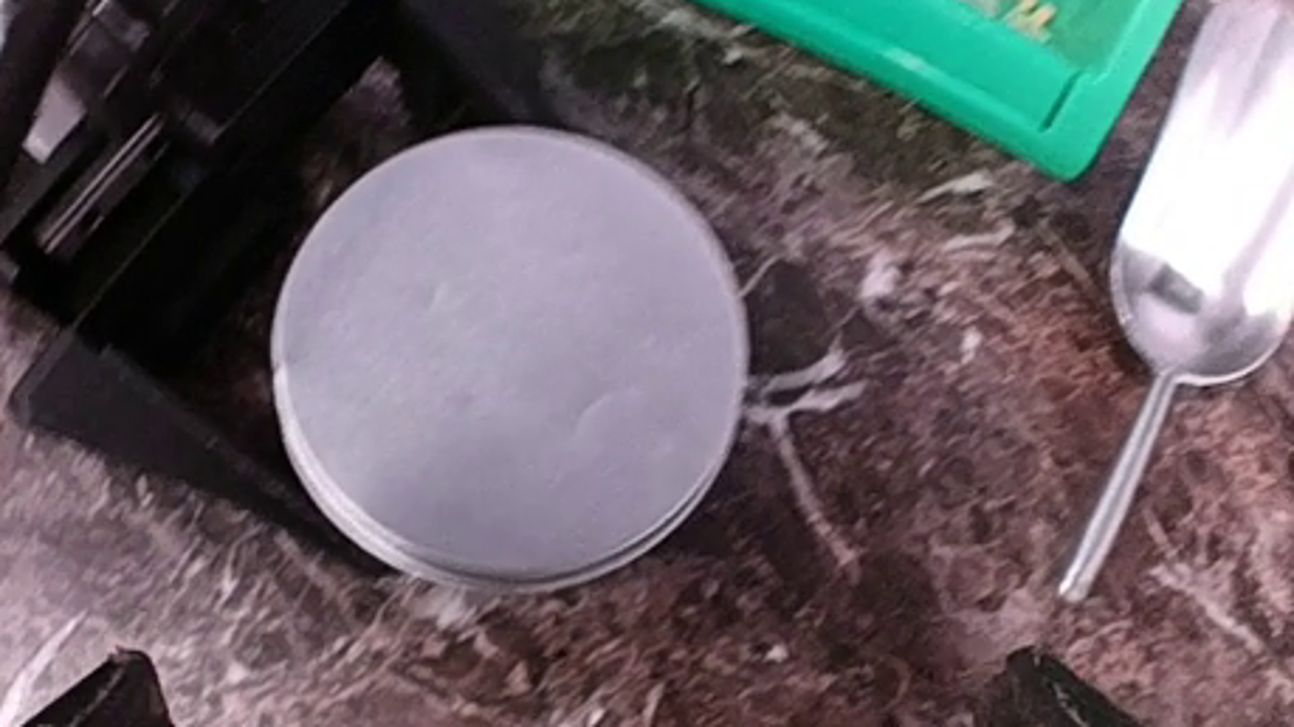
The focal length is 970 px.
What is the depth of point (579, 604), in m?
0.21
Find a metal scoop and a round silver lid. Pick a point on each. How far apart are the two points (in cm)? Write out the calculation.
Metal scoop: at (1230, 212), depth ≈ 22.0 cm
Round silver lid: at (508, 314), depth ≈ 16.5 cm
Gap in the image plane ≈ 18.9 cm
Depth gap = 22.0 − 16.5 = 5.5 cm
Total distance = √(gap in the image plane² + depth gap²) = √(18.9² + 5.5²) = 19.7 cm
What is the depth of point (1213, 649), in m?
0.21
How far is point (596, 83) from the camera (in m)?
0.27
